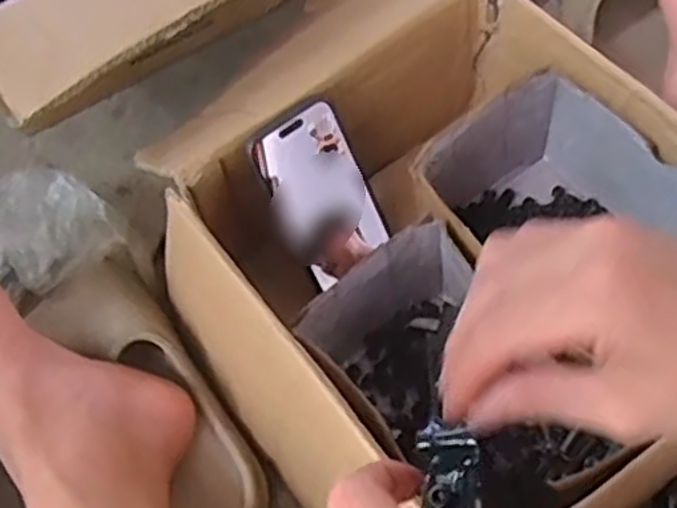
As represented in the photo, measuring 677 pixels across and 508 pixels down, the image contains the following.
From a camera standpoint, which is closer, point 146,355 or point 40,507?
point 40,507

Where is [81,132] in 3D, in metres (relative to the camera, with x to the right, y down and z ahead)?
(-0.229, -0.109, 0.742)

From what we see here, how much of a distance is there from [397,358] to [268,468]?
0.12m

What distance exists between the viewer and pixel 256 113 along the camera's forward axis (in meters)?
0.57

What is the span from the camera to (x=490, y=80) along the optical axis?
686mm

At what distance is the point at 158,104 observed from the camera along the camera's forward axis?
74.0 centimetres

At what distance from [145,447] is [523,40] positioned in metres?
0.40

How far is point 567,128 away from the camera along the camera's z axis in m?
0.62

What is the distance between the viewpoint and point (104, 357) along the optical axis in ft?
1.77

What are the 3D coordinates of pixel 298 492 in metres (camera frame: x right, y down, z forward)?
(-0.026, 0.157, 0.545)

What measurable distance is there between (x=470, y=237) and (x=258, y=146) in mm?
153

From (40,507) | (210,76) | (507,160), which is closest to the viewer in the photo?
(40,507)

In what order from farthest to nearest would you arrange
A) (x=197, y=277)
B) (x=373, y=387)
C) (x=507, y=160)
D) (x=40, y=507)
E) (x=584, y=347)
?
(x=507, y=160) → (x=373, y=387) → (x=197, y=277) → (x=40, y=507) → (x=584, y=347)

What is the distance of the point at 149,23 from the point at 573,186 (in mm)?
344

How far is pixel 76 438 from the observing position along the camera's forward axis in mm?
480

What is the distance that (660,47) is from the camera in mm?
676

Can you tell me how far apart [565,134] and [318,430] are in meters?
0.31

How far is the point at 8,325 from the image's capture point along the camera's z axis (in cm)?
50.4

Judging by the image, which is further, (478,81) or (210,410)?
(478,81)

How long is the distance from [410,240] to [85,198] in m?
0.24

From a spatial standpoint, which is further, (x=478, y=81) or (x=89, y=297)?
(x=478, y=81)

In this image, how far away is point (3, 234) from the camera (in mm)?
598

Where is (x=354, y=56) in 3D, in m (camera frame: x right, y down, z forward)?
(0.011, -0.140, 0.585)
